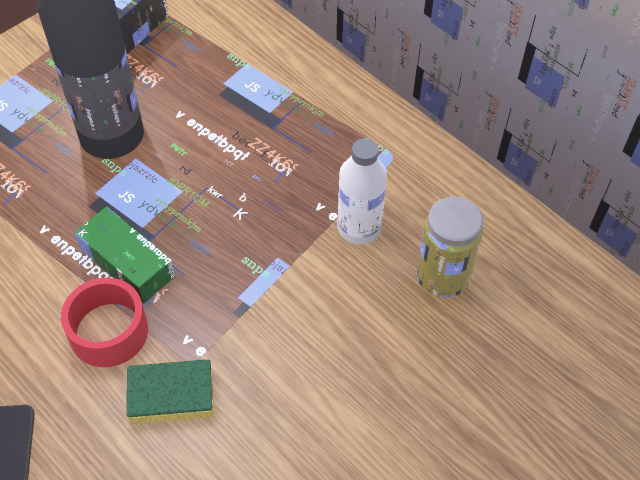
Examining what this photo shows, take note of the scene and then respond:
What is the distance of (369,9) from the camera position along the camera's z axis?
161.0 centimetres

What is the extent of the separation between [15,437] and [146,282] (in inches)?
8.85

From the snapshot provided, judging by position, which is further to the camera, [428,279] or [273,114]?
[273,114]

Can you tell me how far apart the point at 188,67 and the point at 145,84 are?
67mm

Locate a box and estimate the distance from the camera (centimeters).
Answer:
(125,253), 112.9 centimeters

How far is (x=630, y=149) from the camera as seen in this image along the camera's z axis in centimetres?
133.7

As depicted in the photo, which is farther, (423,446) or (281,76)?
(281,76)

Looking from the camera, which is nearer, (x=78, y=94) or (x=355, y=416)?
(x=355, y=416)

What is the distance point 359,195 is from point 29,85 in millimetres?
538

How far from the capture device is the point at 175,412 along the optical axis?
103.4cm

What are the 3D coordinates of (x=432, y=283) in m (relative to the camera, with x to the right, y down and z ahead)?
(0.134, 0.052, 1.121)

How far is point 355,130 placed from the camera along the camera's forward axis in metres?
1.289

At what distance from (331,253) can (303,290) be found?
0.064m

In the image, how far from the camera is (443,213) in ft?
3.471

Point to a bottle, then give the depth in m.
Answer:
[361, 194], 1.099 m

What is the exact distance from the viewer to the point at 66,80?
1.144 meters

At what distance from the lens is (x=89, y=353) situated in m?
1.063

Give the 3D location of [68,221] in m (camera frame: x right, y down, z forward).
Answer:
(-0.321, -0.024, 1.202)

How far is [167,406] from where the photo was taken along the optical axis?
103.6 cm
